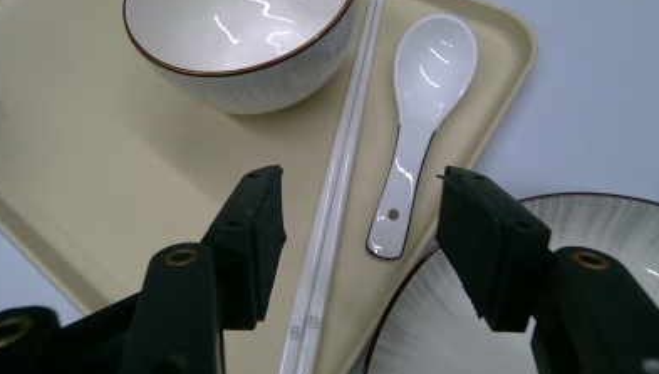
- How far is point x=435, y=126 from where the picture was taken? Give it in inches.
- around 8.9 in
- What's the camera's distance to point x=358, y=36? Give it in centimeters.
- around 26.6 cm
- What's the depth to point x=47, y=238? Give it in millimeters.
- around 246 mm
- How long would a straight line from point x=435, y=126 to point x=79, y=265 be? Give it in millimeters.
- around 246 mm
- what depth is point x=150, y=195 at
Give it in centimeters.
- around 24.6 cm
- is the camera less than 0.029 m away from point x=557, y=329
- no
